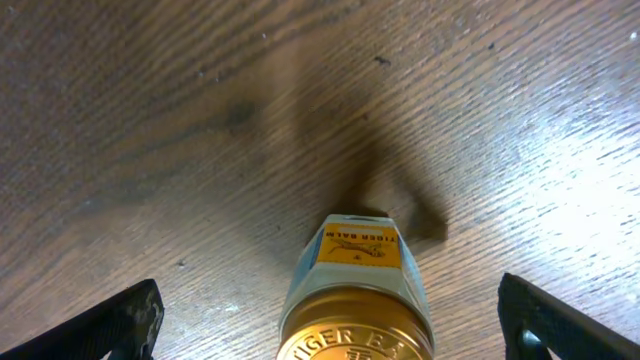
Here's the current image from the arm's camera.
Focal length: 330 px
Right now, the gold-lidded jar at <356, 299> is 2.2 cm from the gripper tips.
